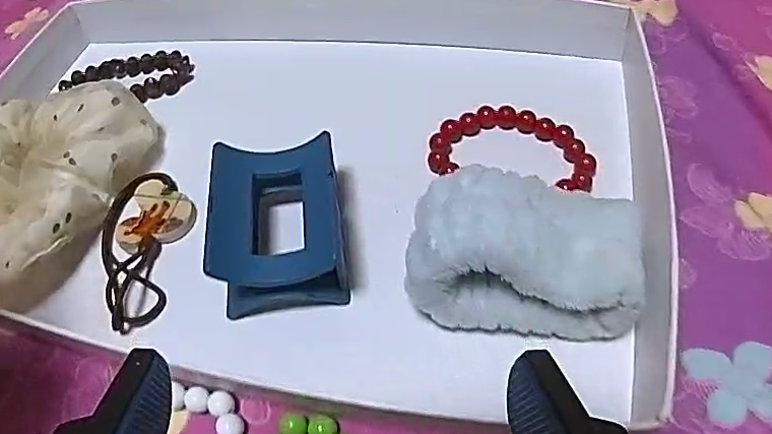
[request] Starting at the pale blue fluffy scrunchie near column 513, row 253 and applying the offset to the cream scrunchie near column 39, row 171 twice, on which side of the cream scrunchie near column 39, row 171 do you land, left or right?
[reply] left
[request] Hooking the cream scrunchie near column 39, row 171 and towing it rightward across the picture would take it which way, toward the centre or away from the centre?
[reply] toward the centre
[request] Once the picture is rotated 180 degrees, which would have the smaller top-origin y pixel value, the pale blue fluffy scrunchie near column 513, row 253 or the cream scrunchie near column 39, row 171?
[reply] the pale blue fluffy scrunchie
